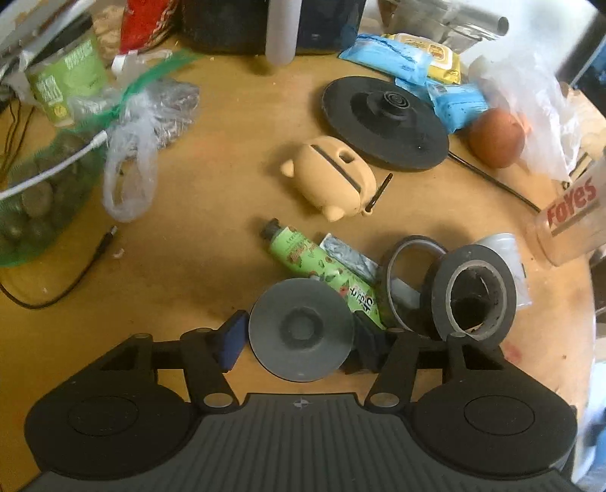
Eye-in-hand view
Is the distance from the camera to the surface at x=297, y=45 smaller than the distance from the camera to the surface at x=106, y=320?
No.
Would you say the surface at x=197, y=314 is behind the surface at x=367, y=96, depth-wise, from the camera's view?
No.
5 inches: is the surface at x=80, y=257 farther than that from the camera?
Yes.
What's the distance from my viewpoint to the surface at x=288, y=120 in inches?
Seen from the camera, the surface at x=288, y=120 lies at a depth of 10.4 inches.
how far away is the surface at x=134, y=87 from the camera in this shot
Use inches.
In camera coordinates, the surface at x=134, y=87 has a depth of 8.3 inches.
